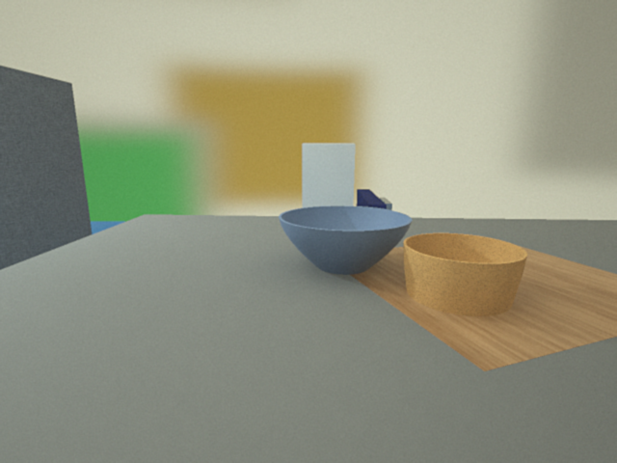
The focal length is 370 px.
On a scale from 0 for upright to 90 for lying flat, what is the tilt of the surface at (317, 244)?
roughly 31 degrees
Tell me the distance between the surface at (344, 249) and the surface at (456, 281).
roughly 13.2 cm
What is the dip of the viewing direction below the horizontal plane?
roughly 13 degrees
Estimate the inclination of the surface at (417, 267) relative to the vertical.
roughly 6 degrees
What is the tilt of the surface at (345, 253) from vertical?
roughly 36 degrees
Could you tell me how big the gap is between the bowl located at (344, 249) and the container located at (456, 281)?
roughly 1.0 cm
